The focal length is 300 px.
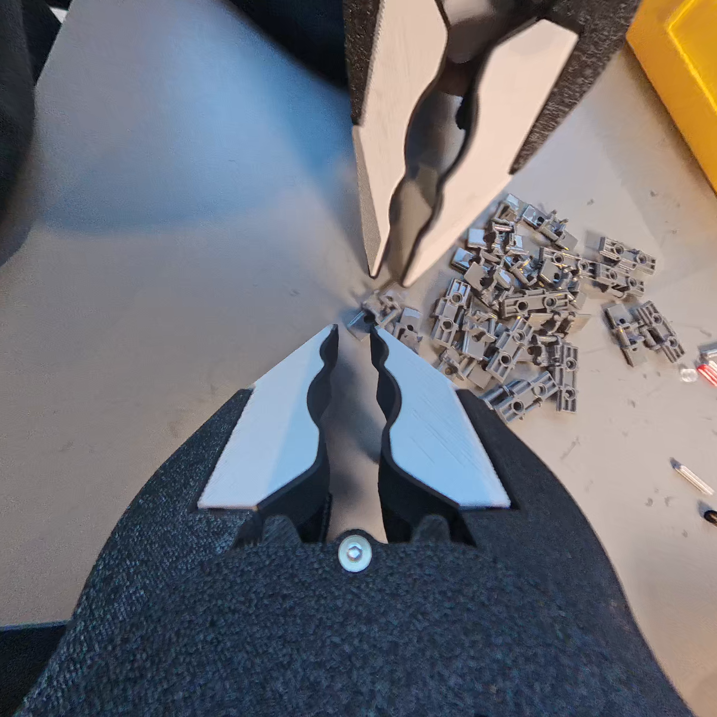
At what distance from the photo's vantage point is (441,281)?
170 millimetres

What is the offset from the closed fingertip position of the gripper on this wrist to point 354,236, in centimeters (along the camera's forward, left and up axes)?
(1.3, 0.2, 5.3)

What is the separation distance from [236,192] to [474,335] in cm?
14.8

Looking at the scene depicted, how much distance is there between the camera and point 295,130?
0.558ft

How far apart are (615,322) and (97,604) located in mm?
243

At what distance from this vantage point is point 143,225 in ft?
0.490

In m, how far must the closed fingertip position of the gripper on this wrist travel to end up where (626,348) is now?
0.158

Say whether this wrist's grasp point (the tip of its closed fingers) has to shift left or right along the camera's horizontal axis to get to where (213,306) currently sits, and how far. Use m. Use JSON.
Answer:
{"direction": "left", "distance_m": 0.072}

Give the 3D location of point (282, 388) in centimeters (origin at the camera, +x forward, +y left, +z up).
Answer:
(9.5, 2.4, -0.9)

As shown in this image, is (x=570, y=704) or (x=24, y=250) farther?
(x=24, y=250)

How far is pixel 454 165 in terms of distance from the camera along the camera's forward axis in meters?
0.125

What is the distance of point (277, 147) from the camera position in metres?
0.167

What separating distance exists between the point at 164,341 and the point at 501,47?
0.575 feet

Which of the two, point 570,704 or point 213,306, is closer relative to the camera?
point 570,704

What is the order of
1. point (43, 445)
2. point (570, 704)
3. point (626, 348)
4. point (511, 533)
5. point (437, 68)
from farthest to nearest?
1. point (626, 348)
2. point (43, 445)
3. point (437, 68)
4. point (511, 533)
5. point (570, 704)

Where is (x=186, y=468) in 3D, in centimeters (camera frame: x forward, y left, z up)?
(7.0, 4.0, -2.6)

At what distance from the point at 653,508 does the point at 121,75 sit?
373mm

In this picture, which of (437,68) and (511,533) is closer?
(511,533)

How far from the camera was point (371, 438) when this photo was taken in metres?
0.151

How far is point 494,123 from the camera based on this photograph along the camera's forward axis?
0.112m

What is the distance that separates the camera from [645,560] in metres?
0.163

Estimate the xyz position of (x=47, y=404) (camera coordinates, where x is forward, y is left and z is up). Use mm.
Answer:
(132, 136, -20)

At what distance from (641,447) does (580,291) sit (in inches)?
3.82

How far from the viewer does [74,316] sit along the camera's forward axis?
0.454 feet

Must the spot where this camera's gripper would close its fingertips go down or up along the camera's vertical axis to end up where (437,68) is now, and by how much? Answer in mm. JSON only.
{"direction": "up", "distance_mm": 88}

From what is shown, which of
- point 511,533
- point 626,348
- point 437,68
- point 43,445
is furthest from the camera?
point 626,348

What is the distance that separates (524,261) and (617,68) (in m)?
0.183
